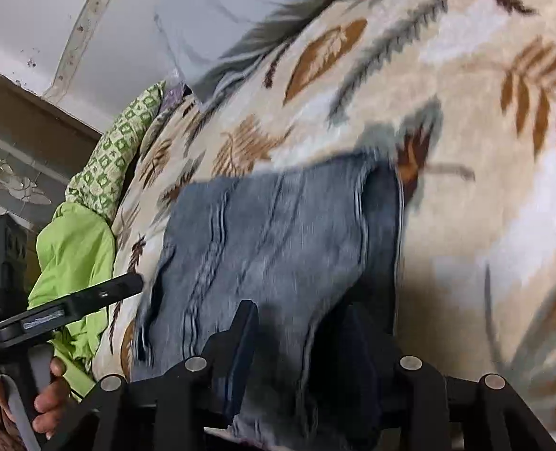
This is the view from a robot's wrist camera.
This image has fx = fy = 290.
Q: Given the point at (118,369) and the point at (144,207), return the one closer to the camera.
A: That would be the point at (118,369).
Q: Check whether the point at (460,220) lies at a greater depth than the point at (305,101). Write 1 for yes and 0 for no.
A: 0
Q: Depth of the point at (136,144) from the viewer?
A: About 79.0 cm.
